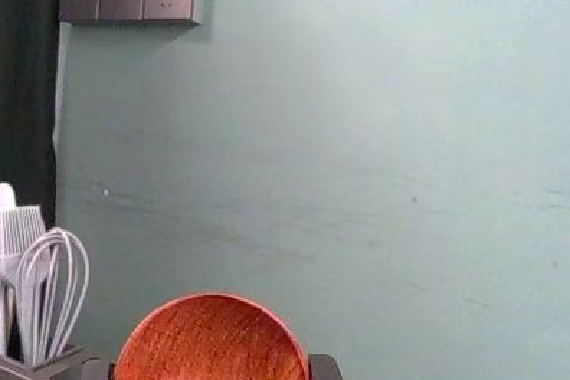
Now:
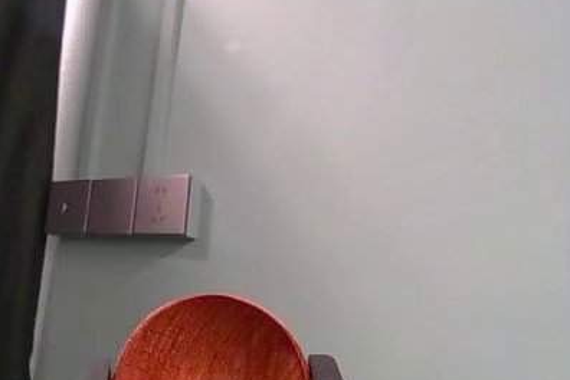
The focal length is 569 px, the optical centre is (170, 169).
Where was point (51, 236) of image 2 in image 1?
[64, 23]
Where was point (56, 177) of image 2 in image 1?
out of view
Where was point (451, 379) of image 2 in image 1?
[411, 136]
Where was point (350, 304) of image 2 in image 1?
[335, 78]
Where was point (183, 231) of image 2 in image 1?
[189, 16]
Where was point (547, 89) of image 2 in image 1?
out of view
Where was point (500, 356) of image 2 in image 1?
[452, 117]
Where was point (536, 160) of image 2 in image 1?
out of view
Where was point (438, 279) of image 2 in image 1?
[411, 56]
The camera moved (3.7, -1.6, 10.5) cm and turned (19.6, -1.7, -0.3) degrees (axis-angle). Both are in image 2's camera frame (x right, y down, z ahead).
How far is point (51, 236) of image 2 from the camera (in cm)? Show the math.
In image 1: (64, 23)
Lens distortion: small
With the camera's turn undone = (64, 23) rotated by (-19.6, 1.7, 0.3) degrees = (84, 221)
Disparity in x = 84 - 51 = 33 px
Pixels from centre = 84 - 170 = -86 px
Depth = (focal length * move right - pixels from centre * move ahead) / disparity = (569 * 3.7 - (-86) * 10.5) / 33 = (2105.3 - (-903)) / 33 = 3008.3 / 33 = 91.2 cm
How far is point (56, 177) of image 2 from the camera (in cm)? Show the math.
In image 1: out of view, so can't triangulate
Depth by eye ≈ 94.8 cm
